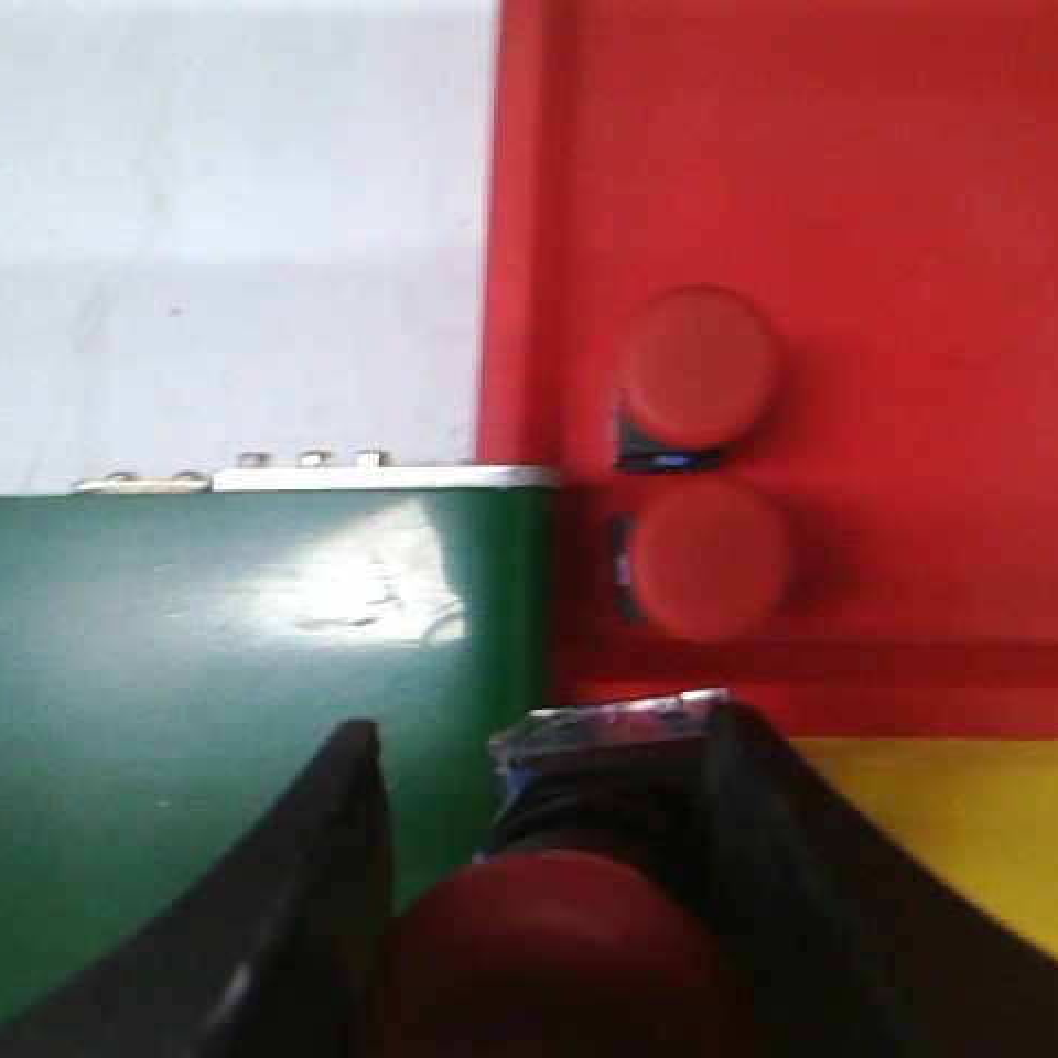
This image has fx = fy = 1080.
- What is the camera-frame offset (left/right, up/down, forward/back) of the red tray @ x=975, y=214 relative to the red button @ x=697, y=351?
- Right by 9 cm; up by 5 cm; forward by 8 cm.
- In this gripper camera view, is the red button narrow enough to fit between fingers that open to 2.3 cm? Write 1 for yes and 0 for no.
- 0
